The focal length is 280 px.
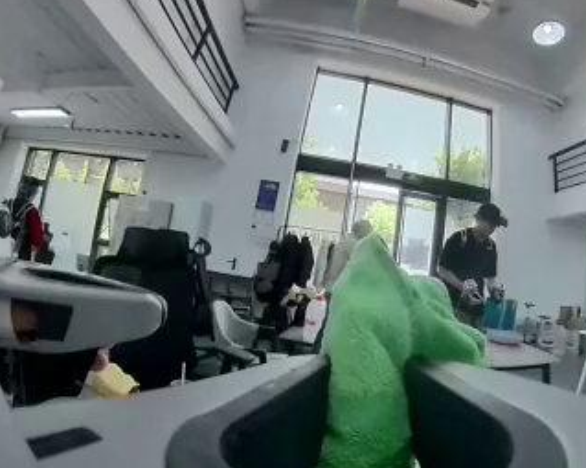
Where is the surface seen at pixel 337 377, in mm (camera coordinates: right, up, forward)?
(13, -48, 87)

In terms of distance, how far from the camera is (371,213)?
14.112 feet

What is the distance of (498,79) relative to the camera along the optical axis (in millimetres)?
3509

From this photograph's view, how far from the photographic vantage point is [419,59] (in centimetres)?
382.6

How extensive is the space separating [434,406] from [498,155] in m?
5.286

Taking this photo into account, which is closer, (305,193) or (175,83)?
(175,83)

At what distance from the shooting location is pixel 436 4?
301.7 cm

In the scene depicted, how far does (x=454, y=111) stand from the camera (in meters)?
4.254

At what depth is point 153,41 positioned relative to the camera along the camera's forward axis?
217.5 cm

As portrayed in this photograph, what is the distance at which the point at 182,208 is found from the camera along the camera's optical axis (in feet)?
13.404

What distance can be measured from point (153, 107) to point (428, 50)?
4.319 m

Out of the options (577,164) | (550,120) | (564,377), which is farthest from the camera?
(550,120)

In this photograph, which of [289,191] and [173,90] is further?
[289,191]

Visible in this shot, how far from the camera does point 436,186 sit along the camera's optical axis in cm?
415.2

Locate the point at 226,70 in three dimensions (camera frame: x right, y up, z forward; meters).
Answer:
(-1.130, 2.474, 3.995)

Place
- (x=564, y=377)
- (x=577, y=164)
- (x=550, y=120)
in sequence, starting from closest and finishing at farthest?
(x=564, y=377) < (x=577, y=164) < (x=550, y=120)

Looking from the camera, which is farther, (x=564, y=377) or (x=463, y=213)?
(x=463, y=213)

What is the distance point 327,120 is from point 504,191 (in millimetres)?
3314

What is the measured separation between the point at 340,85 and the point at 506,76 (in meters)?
3.074

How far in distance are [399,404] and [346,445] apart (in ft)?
0.076

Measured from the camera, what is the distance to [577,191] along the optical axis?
2865mm

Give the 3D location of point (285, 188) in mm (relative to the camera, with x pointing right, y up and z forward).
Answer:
(-124, 692, 4223)

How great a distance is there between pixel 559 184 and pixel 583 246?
53.55 inches
